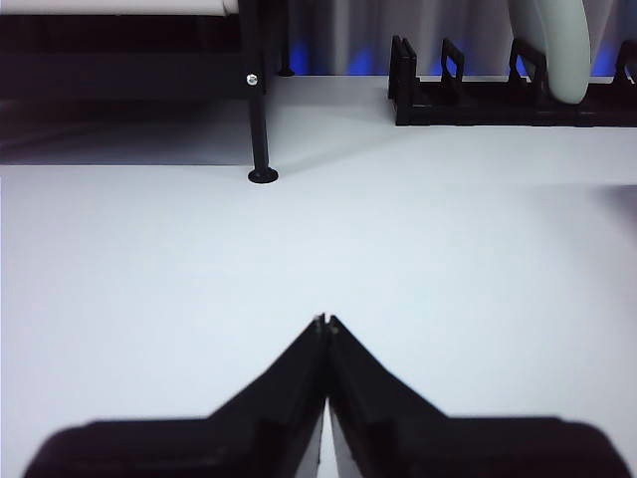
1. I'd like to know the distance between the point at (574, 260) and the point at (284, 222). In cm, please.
22.3 centimetres.
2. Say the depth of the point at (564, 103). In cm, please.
53.6 centimetres.
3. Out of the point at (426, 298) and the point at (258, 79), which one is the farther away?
The point at (258, 79).
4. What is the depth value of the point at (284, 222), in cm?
37.5 centimetres.
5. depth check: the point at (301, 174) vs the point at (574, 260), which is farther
The point at (301, 174).
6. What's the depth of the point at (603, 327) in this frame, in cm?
27.8 centimetres.
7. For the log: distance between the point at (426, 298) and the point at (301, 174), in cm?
20.0 centimetres.
